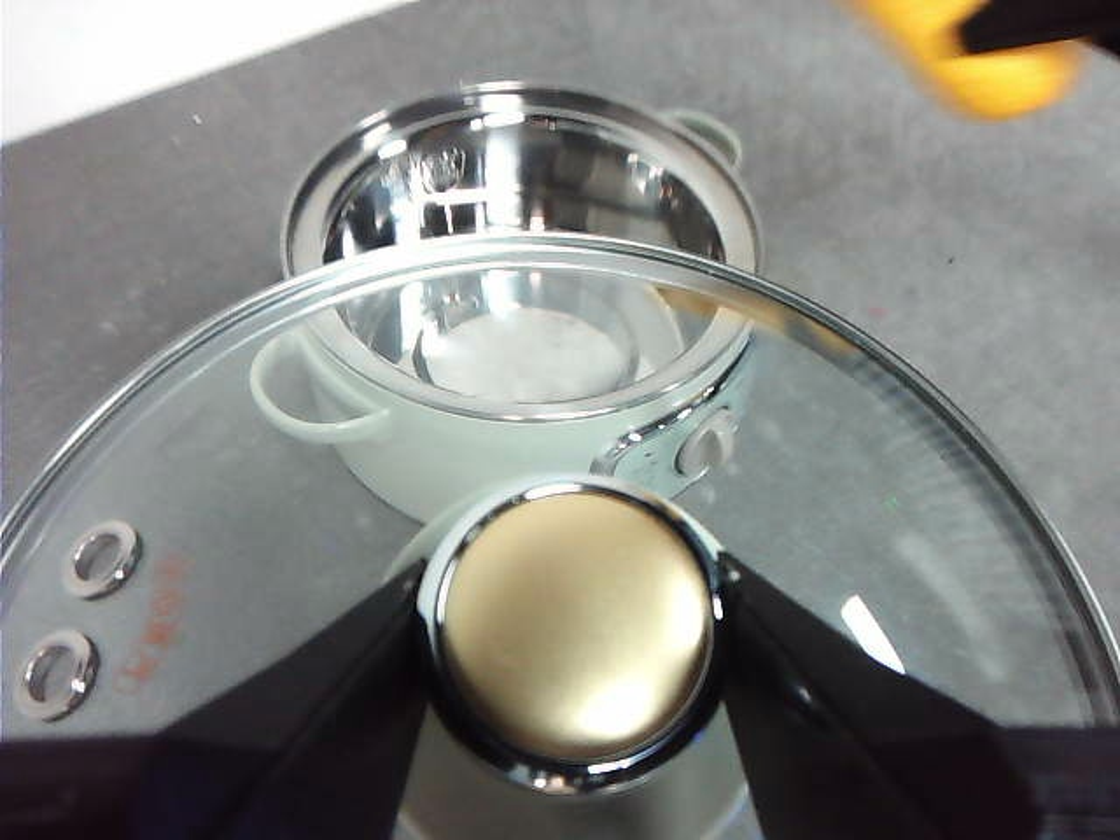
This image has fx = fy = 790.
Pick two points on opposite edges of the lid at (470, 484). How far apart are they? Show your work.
True size ≈ 22.3 cm
Endpoints: (28, 493), (1007, 475)
Apparent size = √((1007 - 28)² + (493 - 475)²) = 979 px
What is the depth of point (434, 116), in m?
0.451
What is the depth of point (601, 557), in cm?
10.9
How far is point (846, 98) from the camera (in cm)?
72.1
